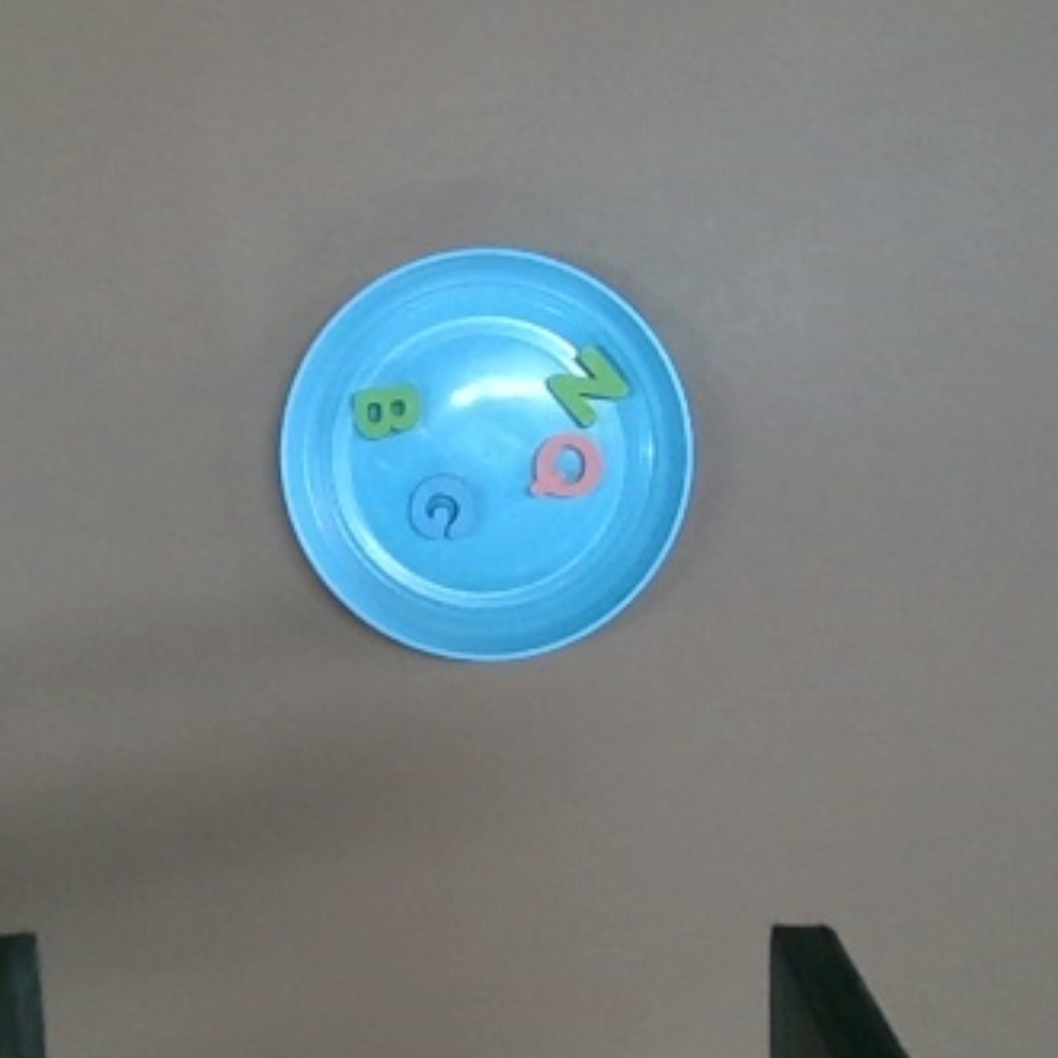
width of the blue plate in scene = 19.7 cm
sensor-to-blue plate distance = 61.4 cm
